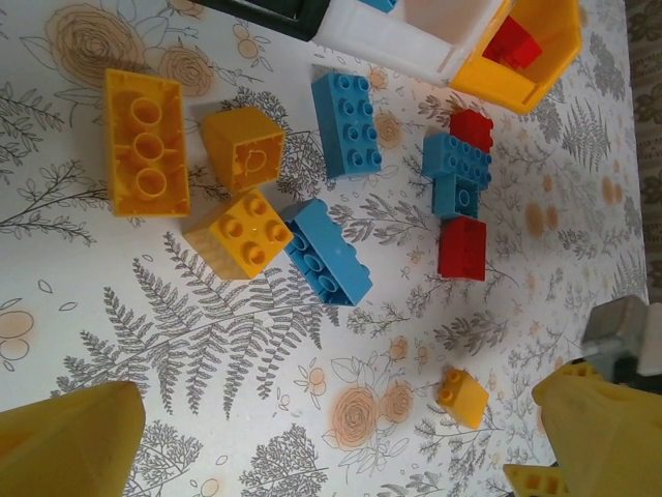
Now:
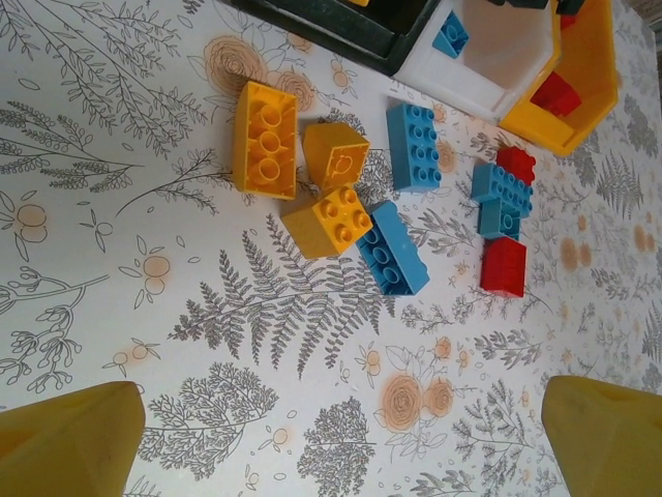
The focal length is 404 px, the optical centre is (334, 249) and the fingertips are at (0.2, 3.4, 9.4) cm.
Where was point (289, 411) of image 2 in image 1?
[217, 457]
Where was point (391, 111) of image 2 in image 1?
[317, 83]
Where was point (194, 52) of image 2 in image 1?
[31, 31]
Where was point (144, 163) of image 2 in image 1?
out of view
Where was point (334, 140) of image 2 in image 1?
[236, 133]
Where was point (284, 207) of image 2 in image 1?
[184, 223]
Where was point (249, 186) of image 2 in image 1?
[124, 210]
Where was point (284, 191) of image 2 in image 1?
[177, 206]
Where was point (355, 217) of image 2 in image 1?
[268, 231]
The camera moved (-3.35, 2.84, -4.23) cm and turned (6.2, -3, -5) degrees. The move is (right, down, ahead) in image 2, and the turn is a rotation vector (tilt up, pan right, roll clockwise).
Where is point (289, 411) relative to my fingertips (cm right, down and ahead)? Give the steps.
Same point in image 1: (217, 457)
Lens distortion: small
With the camera's turn undone = (217, 457) rotated by (-6.2, 3, 5) degrees = (213, 501)
Parallax in y = 501 - 411 = 90 px
Pixels from centre = 501 - 249 = 252 px
Depth = (focal length * move down - pixels from centre * move ahead) / parallax = (404 * 2.84 - 252 * (-4.23)) / 90 = (1147.36 - (-1065.96)) / 90 = 2213.32 / 90 = 24.6 cm
Right of the camera = (x - centre x) * depth / focal length = (289 - 334) * 24.6 / 404 = -2.7 cm
Down from the camera = (y - centre y) * depth / focal length = (411 - 249) * 24.6 / 404 = 9.9 cm
From the fingertips = (right, down, depth) - fingertips = (-2.7, 9.9, 24.6) - (0.2, 3.4, 9.4) = (-2.9, 6.5, 15.2) cm
Between the fingers? no
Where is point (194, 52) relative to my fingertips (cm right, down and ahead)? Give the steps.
Same point in image 1: (31, 31)
Lens distortion: small
With the camera's turn undone = (31, 31) rotated by (-6.2, 3, 5) degrees = (94, 69)
Parallax in x = 94 - 194 = -100 px
Pixels from centre = 94 - 334 = -240 px
Depth = (focal length * move right - pixels from centre * move ahead) / parallax = (404 * (-3.35) - (-240) * (-4.23)) / (-100) = (-1353.4 - 1015.2) / (-100) = -2368.6 / (-100) = 23.7 cm
Right of the camera ≈ -8.3 cm
Down from the camera ≈ -11.7 cm
From the fingertips = (right, down, depth) - fingertips = (-8.3, -11.7, 23.7) - (0.2, 3.4, 9.4) = (-8.5, -15.1, 14.3) cm
Between the fingers? no
